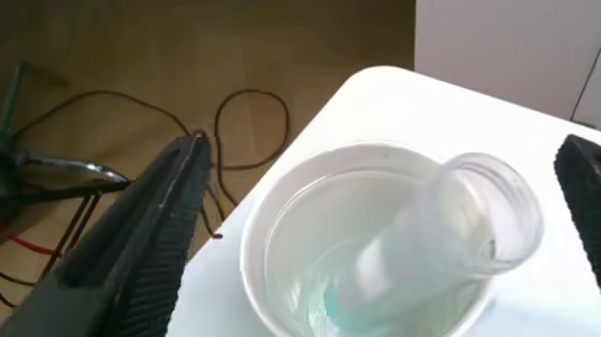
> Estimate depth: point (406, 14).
About 1623 mm
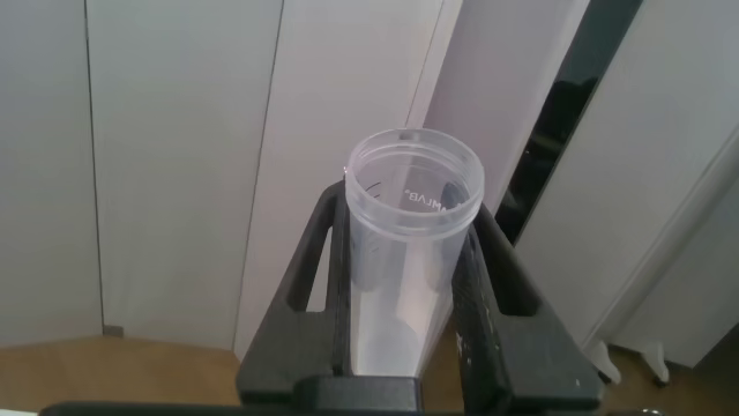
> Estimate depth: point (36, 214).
About 920 mm
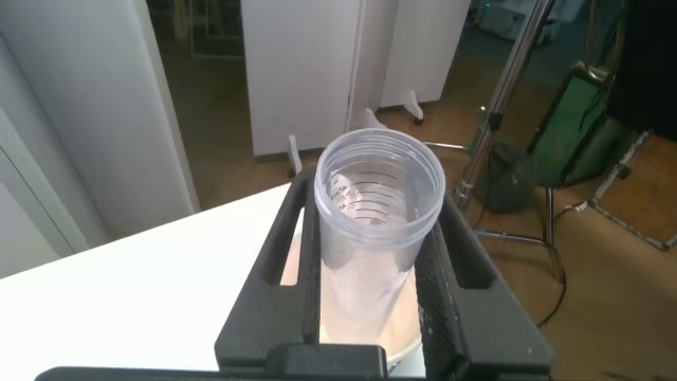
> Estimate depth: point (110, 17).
About 631 mm
